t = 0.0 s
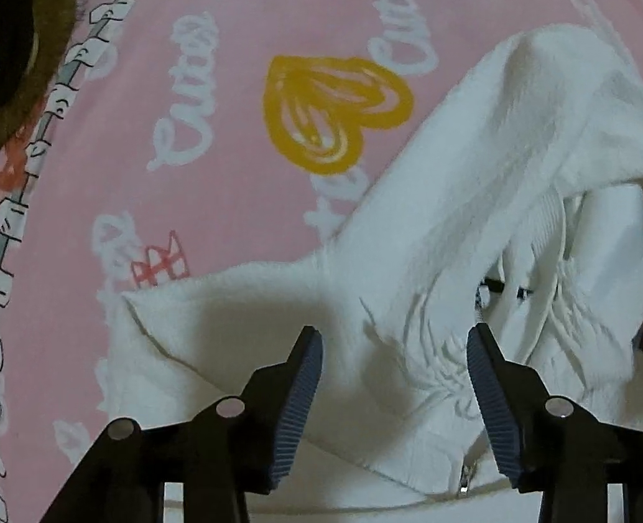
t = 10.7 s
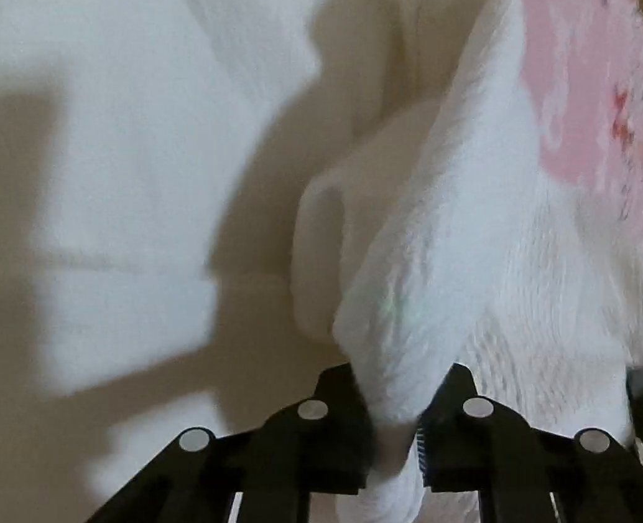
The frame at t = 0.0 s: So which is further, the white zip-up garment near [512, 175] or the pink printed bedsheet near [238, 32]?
pink printed bedsheet
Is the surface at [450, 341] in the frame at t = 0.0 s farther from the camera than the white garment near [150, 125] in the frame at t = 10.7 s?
Yes.
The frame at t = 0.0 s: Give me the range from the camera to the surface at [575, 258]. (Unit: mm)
212
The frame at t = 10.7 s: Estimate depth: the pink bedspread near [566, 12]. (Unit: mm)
320
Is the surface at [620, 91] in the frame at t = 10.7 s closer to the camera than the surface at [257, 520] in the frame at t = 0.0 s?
No.
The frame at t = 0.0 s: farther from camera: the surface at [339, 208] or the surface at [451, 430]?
surface at [339, 208]
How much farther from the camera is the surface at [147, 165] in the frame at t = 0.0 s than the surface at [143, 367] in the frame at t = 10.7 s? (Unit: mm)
180
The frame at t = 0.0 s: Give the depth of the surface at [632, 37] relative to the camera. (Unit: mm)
282
